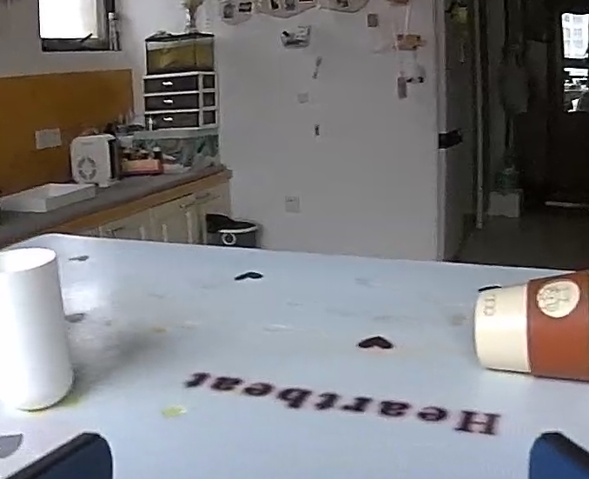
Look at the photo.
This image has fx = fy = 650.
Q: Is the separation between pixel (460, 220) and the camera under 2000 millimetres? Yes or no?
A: No.
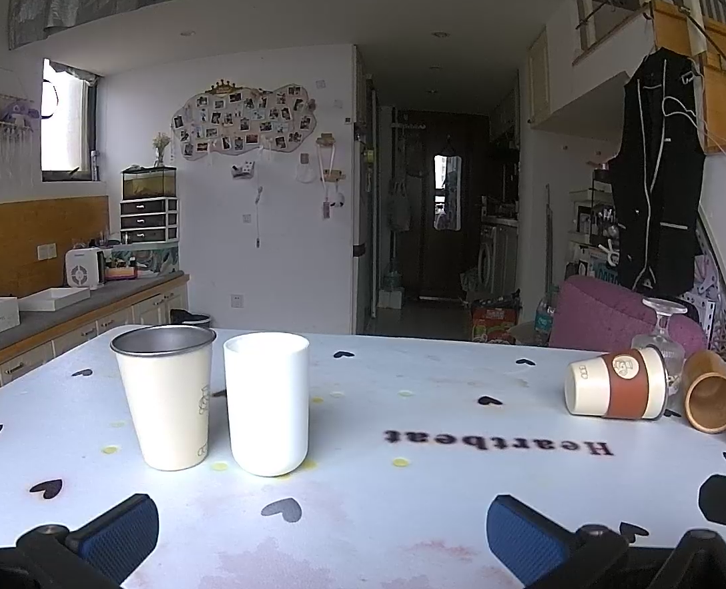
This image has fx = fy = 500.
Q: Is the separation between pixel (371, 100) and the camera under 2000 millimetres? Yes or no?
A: No.
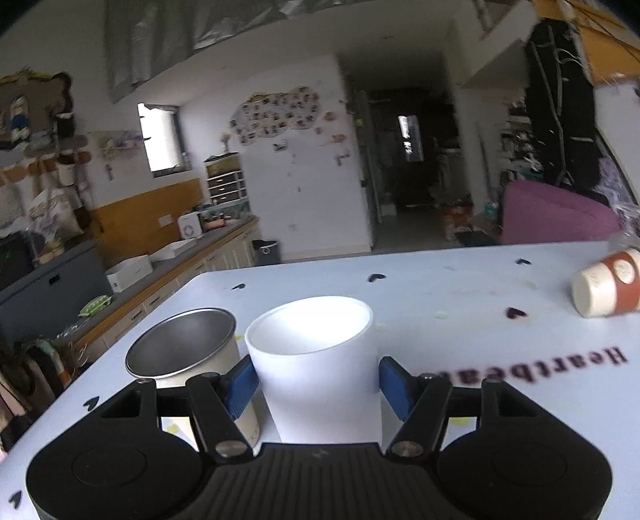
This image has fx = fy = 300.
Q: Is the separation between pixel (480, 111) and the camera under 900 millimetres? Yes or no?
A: No.
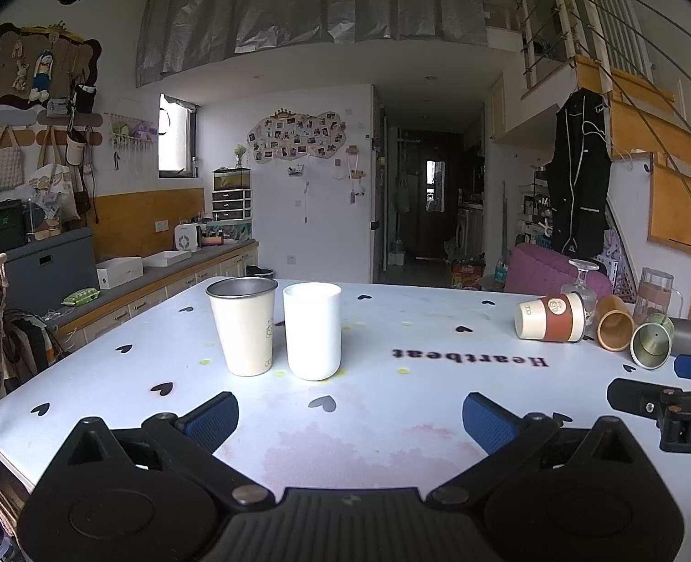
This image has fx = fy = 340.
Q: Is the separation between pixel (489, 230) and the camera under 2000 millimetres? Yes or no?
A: No.
